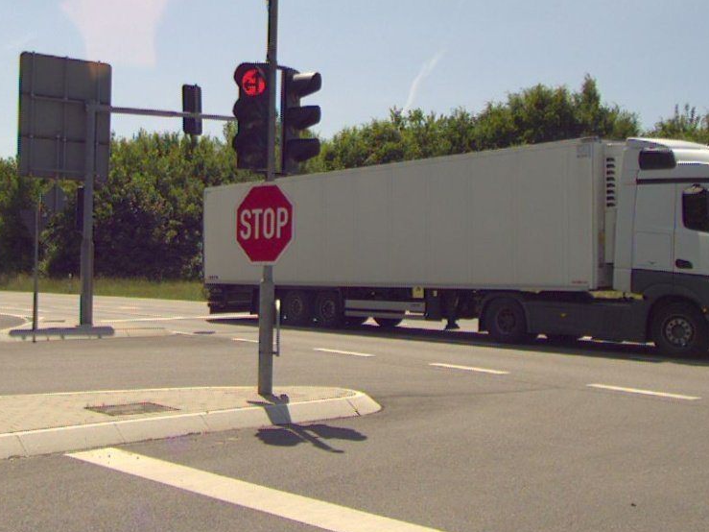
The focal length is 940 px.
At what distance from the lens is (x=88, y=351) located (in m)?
15.2

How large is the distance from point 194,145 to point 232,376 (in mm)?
53578

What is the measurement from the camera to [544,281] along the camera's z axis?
66.6 ft

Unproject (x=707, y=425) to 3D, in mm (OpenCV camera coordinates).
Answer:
(3338, 1496, 10033)

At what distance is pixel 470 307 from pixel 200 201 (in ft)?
36.0

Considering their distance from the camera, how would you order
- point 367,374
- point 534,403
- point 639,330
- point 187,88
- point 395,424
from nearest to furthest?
point 395,424 → point 534,403 → point 367,374 → point 639,330 → point 187,88

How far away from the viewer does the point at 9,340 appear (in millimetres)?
17246

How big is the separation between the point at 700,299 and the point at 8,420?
13719 mm

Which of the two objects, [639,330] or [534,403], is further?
[639,330]

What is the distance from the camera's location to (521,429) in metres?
9.49

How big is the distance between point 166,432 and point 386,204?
1566cm

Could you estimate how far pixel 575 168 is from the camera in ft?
65.1

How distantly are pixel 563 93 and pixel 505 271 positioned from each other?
140 feet

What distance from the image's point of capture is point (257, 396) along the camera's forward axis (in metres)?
10.0

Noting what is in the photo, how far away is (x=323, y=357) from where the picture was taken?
51.1 feet

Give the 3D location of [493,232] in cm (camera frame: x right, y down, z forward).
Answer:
(283, -68, 2111)

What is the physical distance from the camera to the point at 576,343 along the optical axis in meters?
19.3

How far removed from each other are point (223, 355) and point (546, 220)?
7991 millimetres

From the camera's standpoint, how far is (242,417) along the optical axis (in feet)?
30.4

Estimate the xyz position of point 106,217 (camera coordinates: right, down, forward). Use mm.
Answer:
(-16222, -3091, 60079)

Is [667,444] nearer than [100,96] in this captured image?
Yes

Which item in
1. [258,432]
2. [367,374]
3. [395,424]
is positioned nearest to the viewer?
[258,432]

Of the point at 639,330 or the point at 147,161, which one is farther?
the point at 147,161
